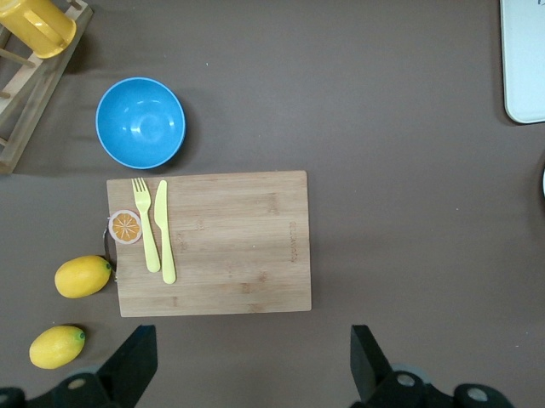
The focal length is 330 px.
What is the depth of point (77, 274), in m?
0.520
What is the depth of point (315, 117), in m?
0.540
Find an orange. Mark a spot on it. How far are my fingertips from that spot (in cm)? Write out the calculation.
Where the fingertips would meet: pixel (254, 332), depth ~ 16.4 cm
Orange: pixel (123, 225), depth ~ 54.5 cm
Forward = object depth - fingertip depth = 54.5 - 16.4 = 38.1 cm
Right of the fingertips ~ -24.0 cm
Down from the fingertips ~ -3.2 cm
Straight-line distance = sqrt(forward**2 + right**2 + down**2) = sqrt(38.1**2 + (-24.0)**2 + (-3.2)**2) = 45.1 cm
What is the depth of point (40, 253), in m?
0.570
